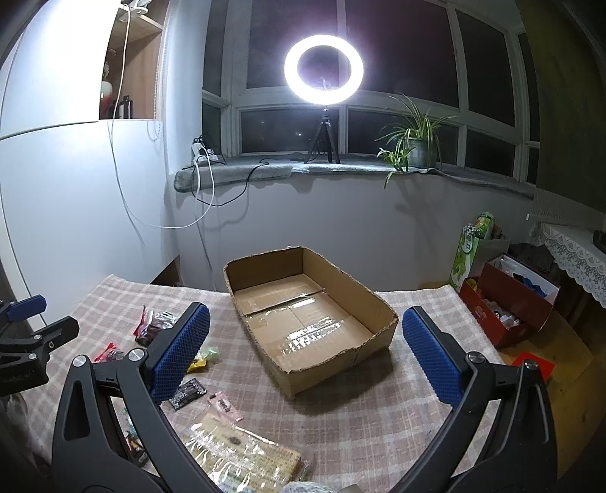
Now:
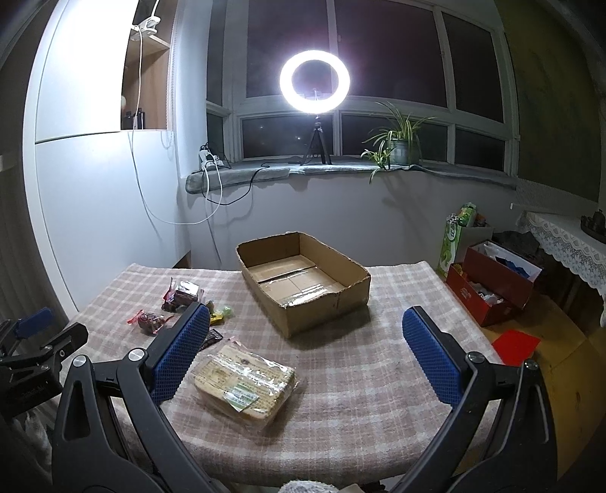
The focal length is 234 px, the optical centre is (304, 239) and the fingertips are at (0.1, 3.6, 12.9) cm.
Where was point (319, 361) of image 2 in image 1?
[330, 433]
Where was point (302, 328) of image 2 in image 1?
[309, 387]
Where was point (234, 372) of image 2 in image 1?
[220, 456]
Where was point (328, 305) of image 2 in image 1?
[344, 361]
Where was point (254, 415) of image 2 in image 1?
out of view
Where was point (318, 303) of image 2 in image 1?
[332, 362]
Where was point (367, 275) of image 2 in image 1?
[392, 315]
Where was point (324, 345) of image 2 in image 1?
[336, 408]
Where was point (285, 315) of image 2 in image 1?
[288, 377]
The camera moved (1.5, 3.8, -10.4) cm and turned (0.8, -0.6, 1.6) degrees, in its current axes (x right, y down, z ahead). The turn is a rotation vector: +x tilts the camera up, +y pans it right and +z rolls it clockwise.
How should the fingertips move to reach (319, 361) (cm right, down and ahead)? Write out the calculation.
In image 1: (330, 433)
Lens distortion: too large to triangulate
Estimated depth: about 27.8 cm
Right of the camera: about 1.9 cm
Down from the camera: about 16.1 cm
Offset = (right, down, depth) - fingertips = (1.9, 16.1, 27.8) - (0.1, 3.6, 12.9) = (1.8, 12.5, 14.9) cm
Between the fingers? no
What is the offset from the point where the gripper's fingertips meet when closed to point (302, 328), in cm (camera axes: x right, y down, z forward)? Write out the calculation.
In image 1: (309, 387)
Lens distortion: too large to triangulate
Estimated depth: about 32.7 cm
Right of the camera: about -0.2 cm
Down from the camera: about 13.1 cm
Offset = (right, down, depth) - fingertips = (-0.2, 13.1, 32.7) - (0.1, 3.6, 12.9) = (-0.3, 9.5, 19.8) cm
Between the fingers? no
